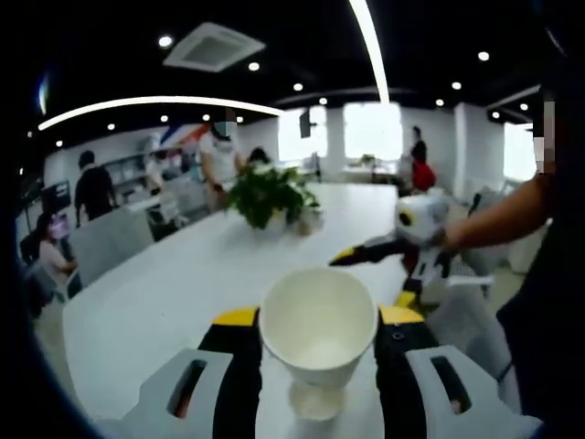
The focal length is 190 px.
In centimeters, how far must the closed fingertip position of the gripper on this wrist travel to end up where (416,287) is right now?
19.8

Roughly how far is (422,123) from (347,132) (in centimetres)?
221.3

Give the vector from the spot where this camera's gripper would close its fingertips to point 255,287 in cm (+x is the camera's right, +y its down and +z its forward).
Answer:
(-16.3, 13.1, 40.9)

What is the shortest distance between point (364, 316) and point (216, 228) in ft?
3.509

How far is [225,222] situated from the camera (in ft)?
3.525

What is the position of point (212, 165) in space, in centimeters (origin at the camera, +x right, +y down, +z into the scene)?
(-80.5, -47.9, 137.8)

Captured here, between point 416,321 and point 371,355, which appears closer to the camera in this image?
point 416,321

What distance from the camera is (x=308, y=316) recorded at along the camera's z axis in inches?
4.07

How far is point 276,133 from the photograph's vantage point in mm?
5806

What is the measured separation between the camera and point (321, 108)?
5112mm

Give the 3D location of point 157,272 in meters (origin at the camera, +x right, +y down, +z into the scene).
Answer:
(-0.617, 0.186, 0.581)

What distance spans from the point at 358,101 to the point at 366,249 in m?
5.714

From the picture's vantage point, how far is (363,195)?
150.9 centimetres

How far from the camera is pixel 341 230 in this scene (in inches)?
34.75

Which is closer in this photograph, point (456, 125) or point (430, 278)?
point (430, 278)

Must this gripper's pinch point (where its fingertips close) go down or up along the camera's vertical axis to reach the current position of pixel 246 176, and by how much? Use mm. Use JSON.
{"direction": "up", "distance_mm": 255}

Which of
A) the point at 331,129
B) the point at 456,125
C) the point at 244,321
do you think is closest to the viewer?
the point at 244,321

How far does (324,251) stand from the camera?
710 mm

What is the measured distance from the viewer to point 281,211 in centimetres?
83.7

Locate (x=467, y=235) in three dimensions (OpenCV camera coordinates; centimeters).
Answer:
(30.8, 2.0, 29.7)

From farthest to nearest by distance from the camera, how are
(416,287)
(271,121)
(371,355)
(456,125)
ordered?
(271,121), (456,125), (371,355), (416,287)

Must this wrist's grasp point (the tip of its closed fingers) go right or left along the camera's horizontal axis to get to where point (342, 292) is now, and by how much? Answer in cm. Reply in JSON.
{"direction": "right", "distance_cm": 2.1}

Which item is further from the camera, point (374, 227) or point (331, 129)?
point (331, 129)

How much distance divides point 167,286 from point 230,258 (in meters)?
0.274

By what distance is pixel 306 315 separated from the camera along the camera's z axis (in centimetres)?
10.4

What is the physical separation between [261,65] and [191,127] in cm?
315.1

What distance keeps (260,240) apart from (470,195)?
455.2cm
